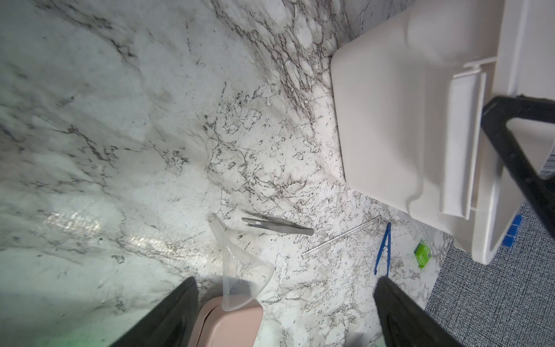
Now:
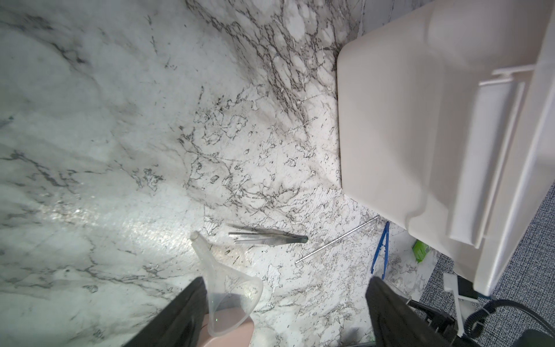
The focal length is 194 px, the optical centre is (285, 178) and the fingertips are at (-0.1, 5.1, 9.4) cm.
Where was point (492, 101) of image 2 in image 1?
[463, 91]
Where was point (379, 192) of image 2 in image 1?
[380, 179]
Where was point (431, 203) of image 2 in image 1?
[427, 186]
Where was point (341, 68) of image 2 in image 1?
[335, 71]
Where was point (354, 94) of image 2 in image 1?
[350, 94]
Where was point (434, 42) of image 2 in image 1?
[414, 43]
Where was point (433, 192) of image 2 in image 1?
[427, 176]
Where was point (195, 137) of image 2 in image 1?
[217, 125]
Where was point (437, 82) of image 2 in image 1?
[421, 78]
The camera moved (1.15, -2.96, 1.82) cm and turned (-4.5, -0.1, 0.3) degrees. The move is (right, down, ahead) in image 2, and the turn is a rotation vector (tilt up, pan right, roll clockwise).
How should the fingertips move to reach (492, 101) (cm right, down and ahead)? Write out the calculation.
Same point in image 1: (463, 91)
Lens distortion: small, but non-square pixels can throw off triangulation
Estimated depth ~ 10.5 cm
Right of the camera ~ 11.2 cm
Down from the camera ~ -3.9 cm
From the fingertips = (right, down, depth) - fingertips = (11.2, -3.9, 10.5) - (-0.1, 5.1, 9.4) = (11.3, -9.0, 1.1) cm
If I closed now, would that point be between the fingertips? no
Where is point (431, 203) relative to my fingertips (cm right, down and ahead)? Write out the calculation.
Same point in image 1: (427, 186)
Lens distortion: small
With the camera's turn undone = (427, 186) rotated by (4.5, 0.1, -0.3) degrees = (428, 170)
Shift in y = 170 - 203 = -33 px
Pixels from centre = 170 - 178 = -8 px
Depth = (focal length * move down - pixels from centre * move ahead) / shift = (194 * (-2.96) - (-8) * 1.82) / (-33) = (-574.24 - (-14.56)) / (-33) = -559.68 / (-33) = 17.0 cm
Right of the camera ~ 12.8 cm
Down from the camera ~ 2.0 cm
From the fingertips = (right, down, depth) - fingertips = (12.8, 2.0, 17.0) - (-0.1, 5.1, 9.4) = (12.9, -3.1, 7.6) cm
If I closed now, would that point be between the fingertips? no
